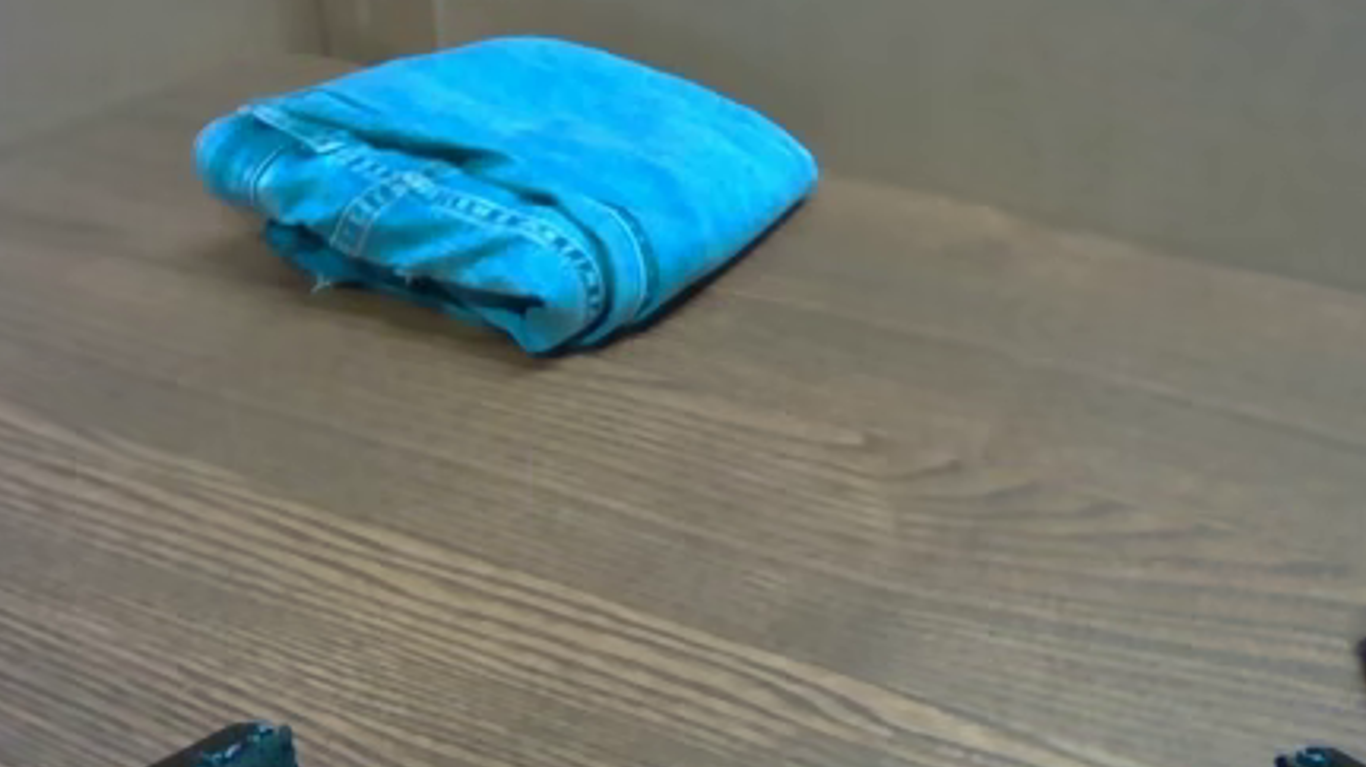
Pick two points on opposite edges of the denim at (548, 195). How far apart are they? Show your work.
Real size ≈ 21.3 cm
Opposite edges: (263, 100), (732, 257)
Size in pixels = √((732 - 263)² + (257 - 100)²) = 495 px
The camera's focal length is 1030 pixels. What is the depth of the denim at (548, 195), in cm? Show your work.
Depth = focal length · real size / size in pixels = 1030 · 21.3 / 495 = 44.3 cm
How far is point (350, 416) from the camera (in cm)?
38.8
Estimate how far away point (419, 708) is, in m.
0.286
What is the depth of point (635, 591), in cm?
33.1
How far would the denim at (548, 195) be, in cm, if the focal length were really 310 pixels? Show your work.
Depth = focal length · real size / size in pixels = 310 · 21.3 / 495 = 13.3 cm
